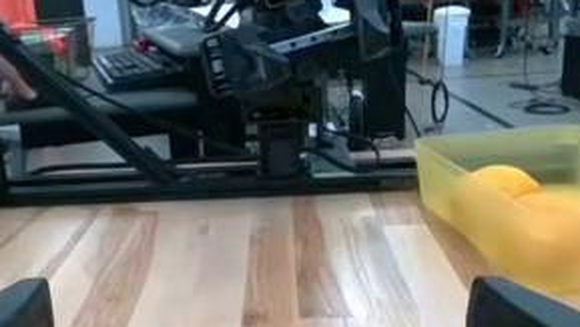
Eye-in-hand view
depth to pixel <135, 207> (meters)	0.74
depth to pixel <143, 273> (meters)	0.56
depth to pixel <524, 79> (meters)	5.04
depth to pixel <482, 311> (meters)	0.11
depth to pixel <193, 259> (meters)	0.59
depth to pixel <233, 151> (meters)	0.92
